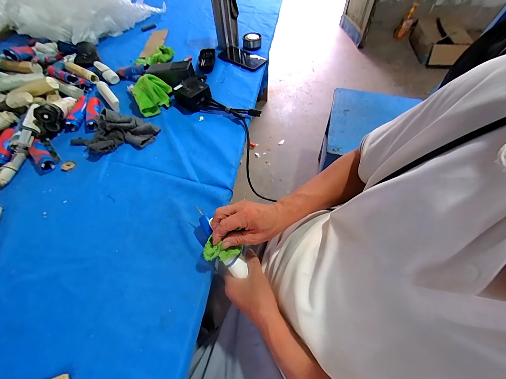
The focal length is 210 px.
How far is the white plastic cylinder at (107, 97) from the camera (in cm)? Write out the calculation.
Endpoints: (97, 82), (119, 111)
Real size ≈ 10.6 cm
Size in the image = sqrt((119 - 97)^2 + (111 - 82)^2) = 36 px
Distance from the camera = focal length * real size / size in the image = 210 * 10.6 / 36 = 61.8 cm
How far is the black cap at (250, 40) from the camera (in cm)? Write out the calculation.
Endpoints: (242, 40), (261, 40)
Real size ≈ 6.8 cm
Size in the image = 261 - 242 = 19 px
Distance from the camera = focal length * real size / size in the image = 210 * 6.8 / 19 = 75.2 cm
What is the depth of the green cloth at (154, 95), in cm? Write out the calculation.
Endpoints: (149, 74), (149, 117)
Real size ≈ 11.7 cm
Size in the image = 117 - 74 = 43 px
Distance from the camera = focal length * real size / size in the image = 210 * 11.7 / 43 = 57.1 cm
